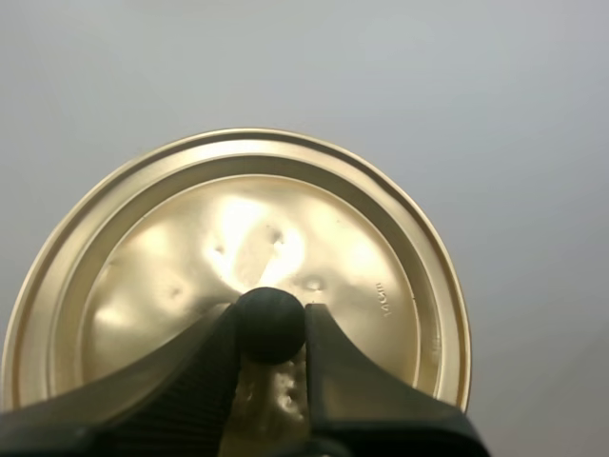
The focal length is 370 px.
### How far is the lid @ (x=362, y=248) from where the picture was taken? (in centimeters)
roughly 15.3 centimeters

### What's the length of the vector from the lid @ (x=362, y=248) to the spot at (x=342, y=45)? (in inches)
roughly 11.2 inches

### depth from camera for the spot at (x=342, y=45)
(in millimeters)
roughly 366 millimeters

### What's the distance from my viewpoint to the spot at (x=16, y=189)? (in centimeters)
roughly 34.2 centimeters

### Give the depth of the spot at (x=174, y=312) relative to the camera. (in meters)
roughly 0.137 meters

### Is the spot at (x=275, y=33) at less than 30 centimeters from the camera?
no

